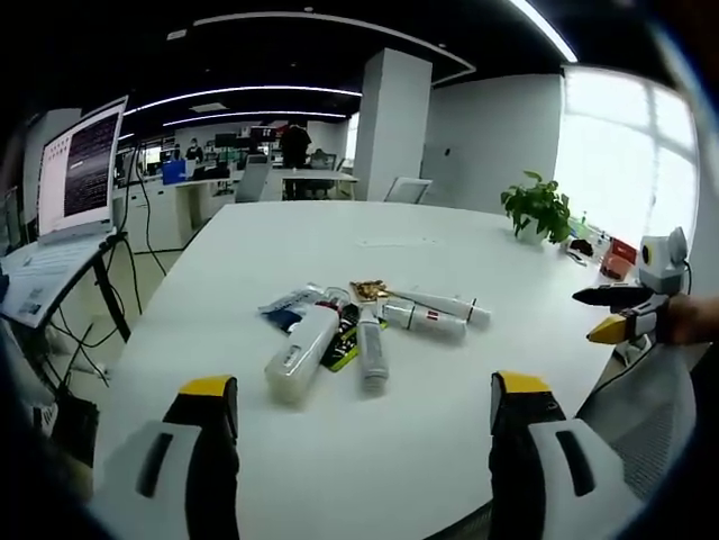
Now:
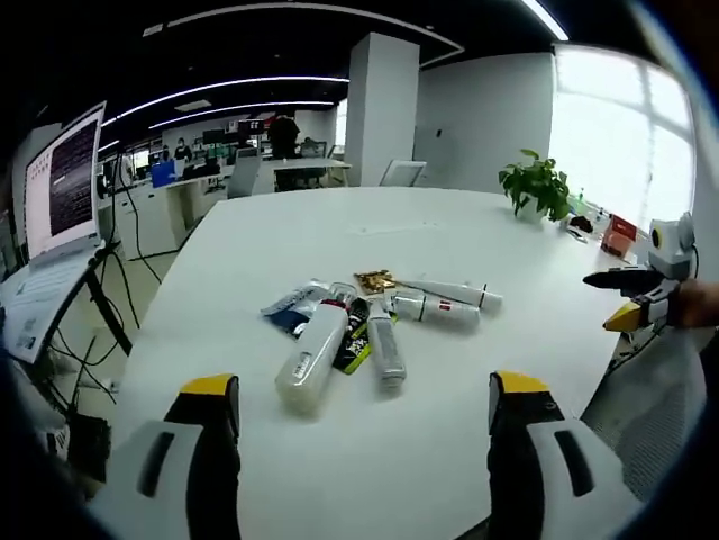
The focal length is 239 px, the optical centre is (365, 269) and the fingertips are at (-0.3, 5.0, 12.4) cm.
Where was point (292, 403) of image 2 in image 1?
[279, 393]
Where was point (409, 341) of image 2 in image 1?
[396, 347]
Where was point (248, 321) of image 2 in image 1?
[246, 318]
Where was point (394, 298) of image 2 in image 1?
[385, 306]
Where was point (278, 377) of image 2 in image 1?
[267, 367]
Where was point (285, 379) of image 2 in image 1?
[275, 369]
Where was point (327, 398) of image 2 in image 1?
[313, 392]
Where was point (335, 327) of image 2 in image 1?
[325, 327]
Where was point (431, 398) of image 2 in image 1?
[413, 400]
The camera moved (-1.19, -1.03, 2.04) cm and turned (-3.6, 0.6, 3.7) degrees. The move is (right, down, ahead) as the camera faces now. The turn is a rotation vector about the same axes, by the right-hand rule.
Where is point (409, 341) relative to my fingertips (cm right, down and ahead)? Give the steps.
In image 1: (396, 347)
Lens distortion: small
Without the rotation = (396, 347) rotated by (3.6, -0.6, -3.7) degrees = (397, 329)
Parallax in x = 397 - 409 = -12 px
Pixels from centre = 397 - 365 = 32 px
Depth = (focal length × move right - pixels from centre × move ahead) / parallax = (239 × (-1.19) - 32 × 2.04) / (-12) = (-284.41 - 65.28) / (-12) = -349.69 / (-12) = 29.1 cm
Right of the camera ≈ 5.7 cm
Down from the camera ≈ 9.1 cm
From the fingertips = (right, down, depth) - fingertips = (5.7, 9.1, 29.1) - (-0.3, 5.0, 12.4) = (6.0, 4.1, 16.7) cm
Would closing now pinch that exact spot? no
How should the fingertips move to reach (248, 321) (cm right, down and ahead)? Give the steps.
In image 1: (246, 318)
Lens distortion: too large to triangulate
Depth by eye ≈ 30.3 cm
Right of the camera ≈ -16.4 cm
Down from the camera ≈ 7.3 cm
From the fingertips = (right, down, depth) - fingertips = (-16.4, 7.3, 30.3) - (-0.3, 5.0, 12.4) = (-16.1, 2.3, 17.9) cm
Would closing now pinch that exact spot? no
